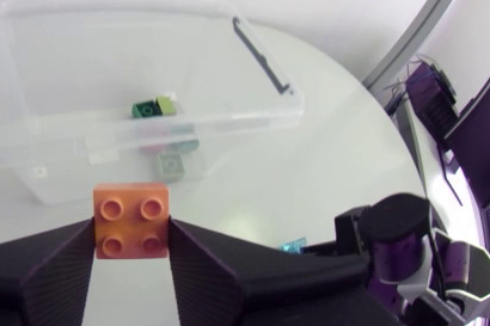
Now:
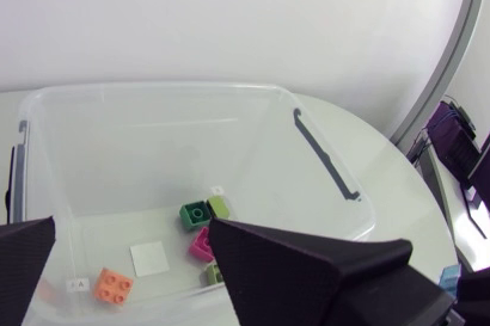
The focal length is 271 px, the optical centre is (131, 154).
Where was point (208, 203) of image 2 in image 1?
[157, 102]
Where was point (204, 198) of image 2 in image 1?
[154, 98]
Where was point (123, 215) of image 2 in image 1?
[81, 113]
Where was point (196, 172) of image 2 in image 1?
[145, 73]
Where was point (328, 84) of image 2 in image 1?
[298, 21]
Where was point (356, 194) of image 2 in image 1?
[287, 86]
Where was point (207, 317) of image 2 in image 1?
hidden
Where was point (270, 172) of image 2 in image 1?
[214, 76]
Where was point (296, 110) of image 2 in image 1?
[235, 18]
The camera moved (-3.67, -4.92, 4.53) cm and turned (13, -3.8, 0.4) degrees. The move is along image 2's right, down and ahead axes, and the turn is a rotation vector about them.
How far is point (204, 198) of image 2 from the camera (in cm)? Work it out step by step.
Same point in image 1: (154, 98)
Lens distortion: small
Without the rotation = (154, 98) rotated by (-13, 3.8, -0.4) degrees = (171, 160)
Parallax in y = 160 - 198 = -38 px
Pixels from centre = 160 - 154 = 6 px
Depth = (focal length * move down - pixels from centre * move ahead) / parallax = (271 * (-4.92) - 6 * 4.53) / (-38) = (-1333.32 - 27.18) / (-38) = -1360.5 / (-38) = 35.8 cm
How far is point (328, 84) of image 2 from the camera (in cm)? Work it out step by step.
Same point in image 1: (298, 21)
Lens distortion: too large to triangulate
Depth by eye: about 64.0 cm
